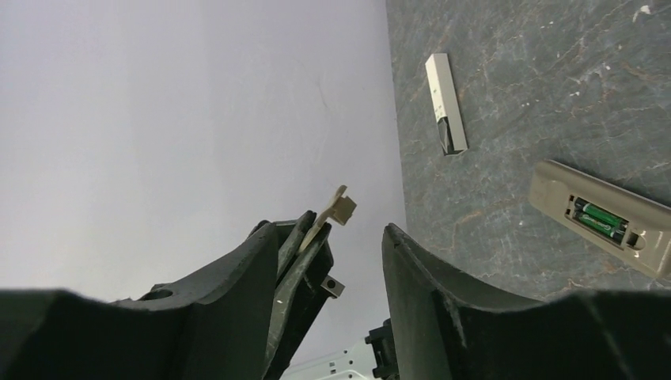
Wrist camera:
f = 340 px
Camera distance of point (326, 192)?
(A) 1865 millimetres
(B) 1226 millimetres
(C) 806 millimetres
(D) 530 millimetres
C
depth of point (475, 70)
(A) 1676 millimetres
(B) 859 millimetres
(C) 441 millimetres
C
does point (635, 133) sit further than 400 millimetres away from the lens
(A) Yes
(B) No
B
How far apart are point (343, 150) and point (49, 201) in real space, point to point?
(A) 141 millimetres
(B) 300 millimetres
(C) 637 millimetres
C
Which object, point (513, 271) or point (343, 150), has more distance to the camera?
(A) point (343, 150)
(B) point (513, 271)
A
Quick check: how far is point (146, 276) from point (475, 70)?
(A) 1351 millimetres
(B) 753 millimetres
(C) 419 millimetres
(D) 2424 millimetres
B
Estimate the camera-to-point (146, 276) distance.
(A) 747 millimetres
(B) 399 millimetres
A
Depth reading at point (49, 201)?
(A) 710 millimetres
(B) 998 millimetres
A
